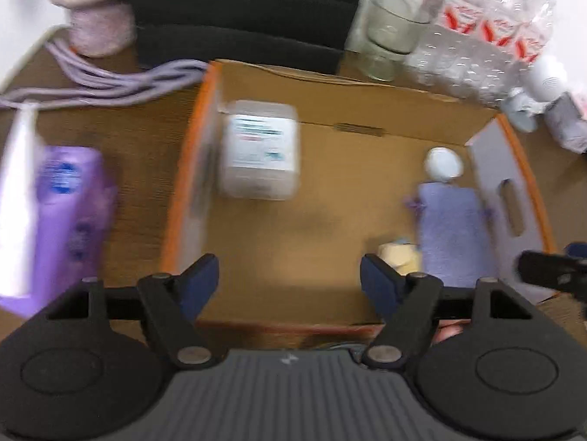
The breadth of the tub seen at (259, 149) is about 2.7 in.
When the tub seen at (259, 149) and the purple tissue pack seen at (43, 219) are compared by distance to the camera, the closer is the purple tissue pack.
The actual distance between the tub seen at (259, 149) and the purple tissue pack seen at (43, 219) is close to 7.2 in.
